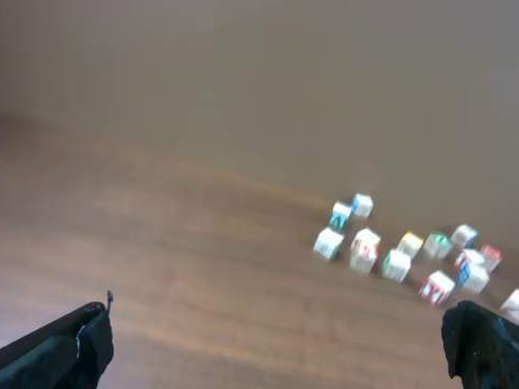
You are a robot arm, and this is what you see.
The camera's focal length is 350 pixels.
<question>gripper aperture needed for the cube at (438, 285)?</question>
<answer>4.6 cm</answer>
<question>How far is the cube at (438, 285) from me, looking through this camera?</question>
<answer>50.1 cm</answer>
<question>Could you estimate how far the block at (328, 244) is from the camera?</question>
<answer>52.3 cm</answer>
